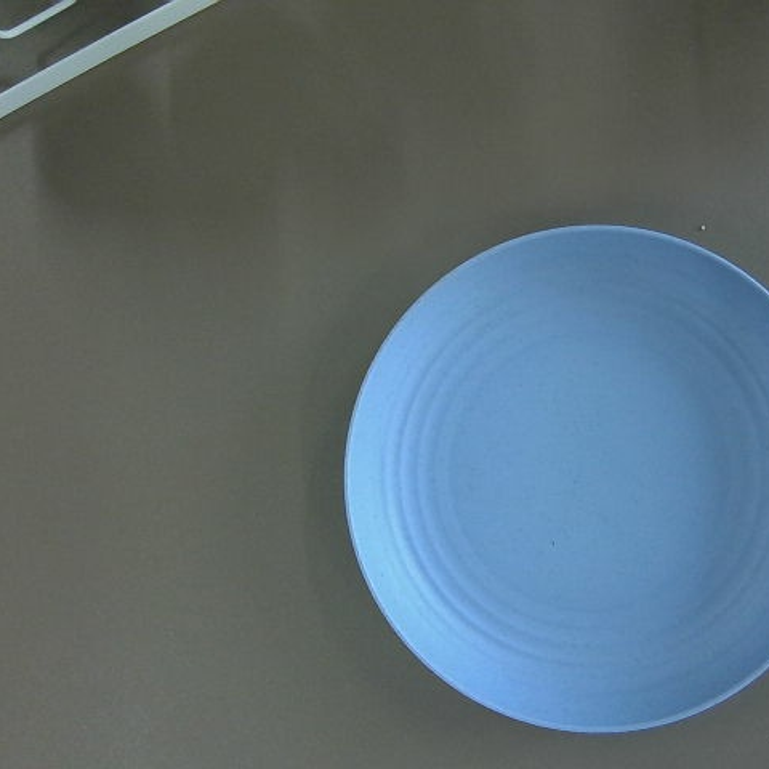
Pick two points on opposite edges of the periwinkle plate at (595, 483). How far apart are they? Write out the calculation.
Actual size ≈ 22.9 cm
Edges: (598, 226), (598, 732)
Size in pixels = 732 − 226 = 506 px
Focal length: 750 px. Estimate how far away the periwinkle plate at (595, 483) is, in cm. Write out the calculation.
Distance from the camera = focal length × actual size ÷ size in pixels = 750 × 22.9 ÷ 506 = 33.9 cm
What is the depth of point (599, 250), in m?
0.34
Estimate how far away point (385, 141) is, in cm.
36.5
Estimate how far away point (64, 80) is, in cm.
36.8
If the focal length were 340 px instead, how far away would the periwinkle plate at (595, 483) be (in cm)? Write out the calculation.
Distance from the camera = focal length × actual size ÷ size in pixels = 340 × 22.9 ÷ 506 = 15.4 cm
